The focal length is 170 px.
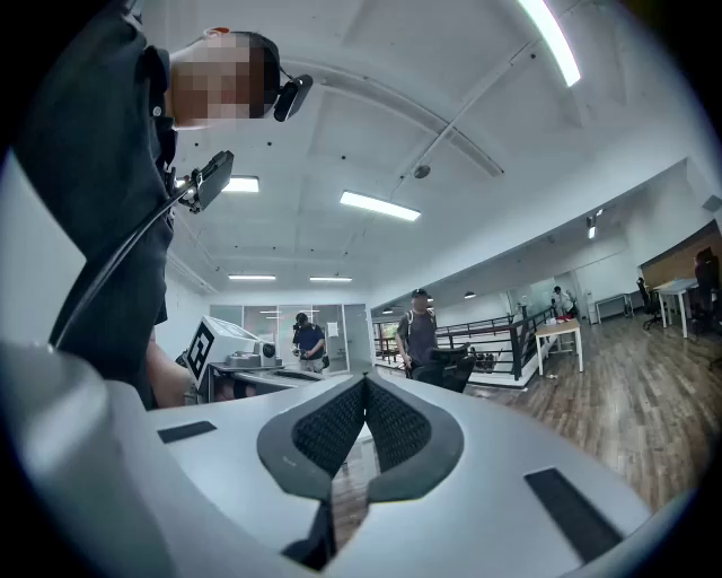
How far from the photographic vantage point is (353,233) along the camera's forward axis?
3999 millimetres

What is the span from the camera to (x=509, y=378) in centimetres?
216.3

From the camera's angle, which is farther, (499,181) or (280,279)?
(280,279)

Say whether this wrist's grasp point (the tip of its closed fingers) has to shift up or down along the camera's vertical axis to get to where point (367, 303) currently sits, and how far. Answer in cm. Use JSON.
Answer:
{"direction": "down", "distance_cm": 37.6}

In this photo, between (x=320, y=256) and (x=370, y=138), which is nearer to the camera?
(x=370, y=138)

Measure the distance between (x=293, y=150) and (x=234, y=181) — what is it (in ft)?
3.33

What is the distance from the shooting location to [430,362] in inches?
45.10

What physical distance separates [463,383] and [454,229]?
291.0 centimetres

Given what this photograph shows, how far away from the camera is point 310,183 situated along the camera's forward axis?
2491mm

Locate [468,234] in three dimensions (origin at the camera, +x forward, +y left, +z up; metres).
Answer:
(2.776, -1.941, 1.044)

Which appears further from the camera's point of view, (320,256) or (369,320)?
(369,320)

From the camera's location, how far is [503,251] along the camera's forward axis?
2186 millimetres

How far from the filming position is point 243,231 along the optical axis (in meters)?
3.34

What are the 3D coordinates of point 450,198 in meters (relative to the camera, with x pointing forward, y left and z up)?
(2.926, -1.727, 1.836)

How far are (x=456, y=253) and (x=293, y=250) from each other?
396.6cm

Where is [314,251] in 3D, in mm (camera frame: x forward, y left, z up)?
(4612, 1371, 1111)

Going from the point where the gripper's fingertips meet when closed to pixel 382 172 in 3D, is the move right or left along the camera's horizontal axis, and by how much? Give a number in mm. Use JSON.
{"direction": "right", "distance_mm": 322}

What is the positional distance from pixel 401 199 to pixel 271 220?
2.67m

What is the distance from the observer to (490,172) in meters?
2.05

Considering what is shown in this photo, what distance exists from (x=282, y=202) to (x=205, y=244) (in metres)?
2.71

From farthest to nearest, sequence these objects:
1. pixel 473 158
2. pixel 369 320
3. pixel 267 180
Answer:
1. pixel 369 320
2. pixel 267 180
3. pixel 473 158

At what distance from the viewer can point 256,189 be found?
1.53m

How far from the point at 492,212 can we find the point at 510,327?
1904 millimetres

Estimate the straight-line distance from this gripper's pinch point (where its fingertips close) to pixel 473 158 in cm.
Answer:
310.6

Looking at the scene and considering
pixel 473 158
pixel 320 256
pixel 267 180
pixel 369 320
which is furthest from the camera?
pixel 369 320

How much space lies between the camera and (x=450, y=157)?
6.772ft

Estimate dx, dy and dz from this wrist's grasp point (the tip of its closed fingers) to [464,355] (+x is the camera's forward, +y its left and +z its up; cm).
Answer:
(98.8, -73.9, -41.2)
